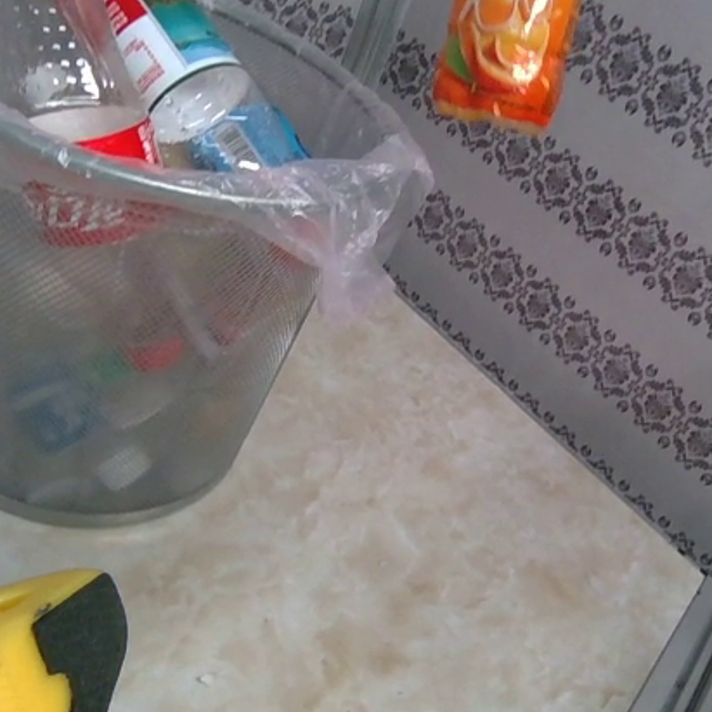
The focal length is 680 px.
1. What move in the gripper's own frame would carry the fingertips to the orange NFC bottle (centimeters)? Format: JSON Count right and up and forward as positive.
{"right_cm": 2.0, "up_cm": 5.8, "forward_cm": 28.2}
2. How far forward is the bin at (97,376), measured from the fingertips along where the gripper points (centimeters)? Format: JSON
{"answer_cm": 24.1}
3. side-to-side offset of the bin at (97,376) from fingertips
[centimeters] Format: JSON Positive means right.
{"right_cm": -18.8}
